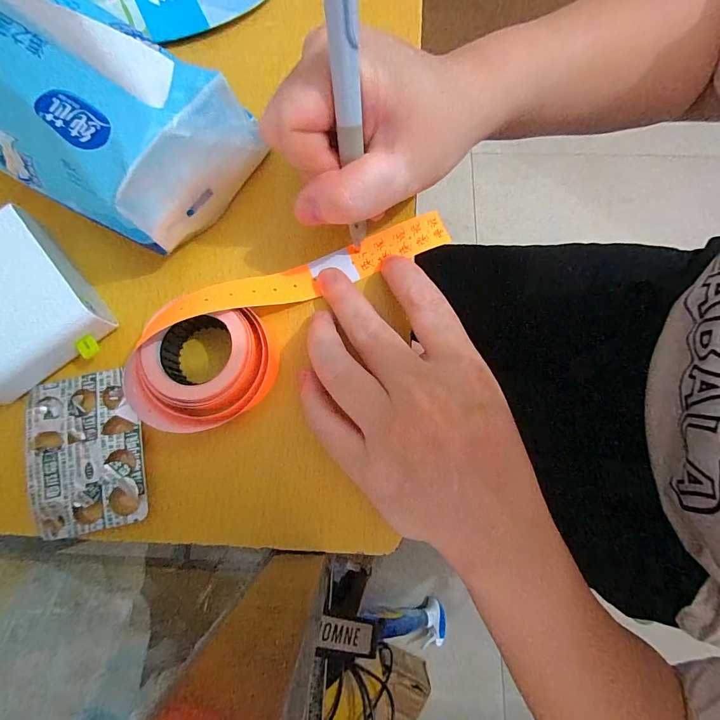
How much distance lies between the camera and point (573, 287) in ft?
1.438

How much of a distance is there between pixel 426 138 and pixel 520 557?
200 millimetres

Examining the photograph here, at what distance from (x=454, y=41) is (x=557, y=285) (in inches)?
35.16

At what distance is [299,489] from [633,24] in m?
0.324

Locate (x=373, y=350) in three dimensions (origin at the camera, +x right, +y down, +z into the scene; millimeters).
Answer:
(6, -5, 177)

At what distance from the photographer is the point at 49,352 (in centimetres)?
18.6

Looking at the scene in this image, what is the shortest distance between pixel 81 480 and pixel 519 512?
0.213m

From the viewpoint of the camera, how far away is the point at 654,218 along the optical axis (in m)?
0.984

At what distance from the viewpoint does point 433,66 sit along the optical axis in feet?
0.561

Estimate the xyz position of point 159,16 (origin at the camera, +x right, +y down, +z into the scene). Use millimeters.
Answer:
(-129, -220, 244)

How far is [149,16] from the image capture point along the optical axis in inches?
9.60

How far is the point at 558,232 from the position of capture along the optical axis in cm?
105.4

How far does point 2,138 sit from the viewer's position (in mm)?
179

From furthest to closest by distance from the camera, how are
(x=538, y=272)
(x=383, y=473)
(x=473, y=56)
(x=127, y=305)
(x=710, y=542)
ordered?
(x=538, y=272), (x=710, y=542), (x=127, y=305), (x=473, y=56), (x=383, y=473)

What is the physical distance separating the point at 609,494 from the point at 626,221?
0.907 m

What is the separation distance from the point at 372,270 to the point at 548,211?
1.029 m

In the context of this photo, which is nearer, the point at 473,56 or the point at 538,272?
the point at 473,56

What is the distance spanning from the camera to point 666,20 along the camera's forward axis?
0.728ft

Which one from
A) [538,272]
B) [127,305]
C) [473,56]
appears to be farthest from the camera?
[538,272]

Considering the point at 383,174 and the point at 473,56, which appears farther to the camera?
the point at 473,56

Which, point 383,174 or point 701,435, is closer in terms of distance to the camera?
point 383,174

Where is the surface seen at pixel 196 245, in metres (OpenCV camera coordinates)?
(-0.094, -0.066, 0.219)

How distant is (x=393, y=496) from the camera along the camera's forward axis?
170mm
